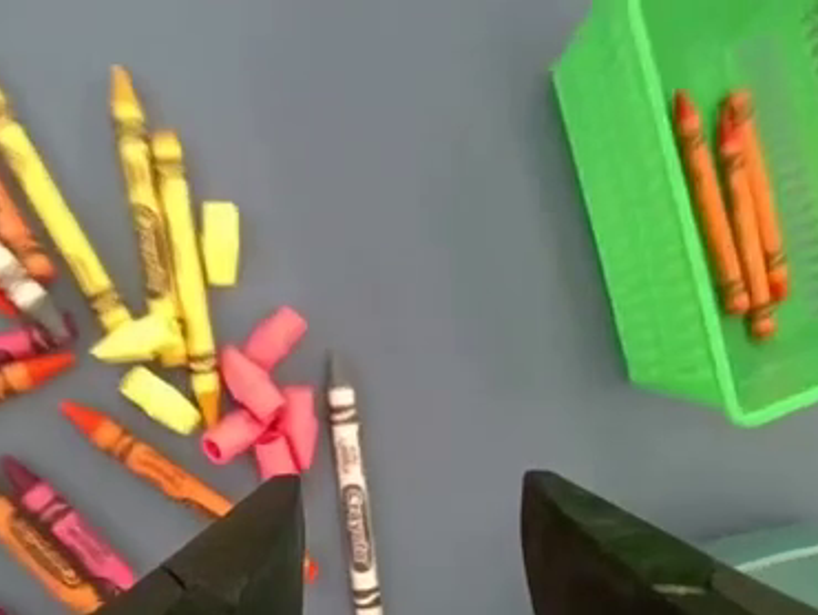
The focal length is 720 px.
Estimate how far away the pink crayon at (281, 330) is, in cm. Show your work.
True span ≈ 2.0 cm
Opposite edges: (253, 359), (297, 315)
Span in the image = √((297 - 253)² + (359 - 315)²) = 62 px
Distance = focal length × true span / span in the image = 720 × 2.0 / 62 = 23.2 cm
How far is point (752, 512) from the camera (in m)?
0.296
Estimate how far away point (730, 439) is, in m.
0.293
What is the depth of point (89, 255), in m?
0.212
